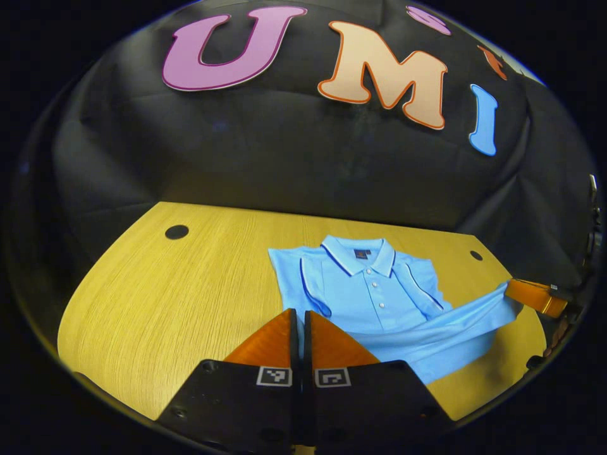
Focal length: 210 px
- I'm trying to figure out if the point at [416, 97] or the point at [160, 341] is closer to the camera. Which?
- The closer one is the point at [160, 341].
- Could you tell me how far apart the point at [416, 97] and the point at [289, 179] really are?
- Close to 37.9 cm.
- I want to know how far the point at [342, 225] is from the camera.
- Close to 49.0 cm.
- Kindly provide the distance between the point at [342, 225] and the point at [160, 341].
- Best guess: 45.5 cm.
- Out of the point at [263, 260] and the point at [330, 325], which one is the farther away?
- The point at [263, 260] is farther.
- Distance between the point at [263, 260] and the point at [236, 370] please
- About 28.5 cm.
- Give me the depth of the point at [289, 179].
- It's roughly 42.8 cm from the lens.
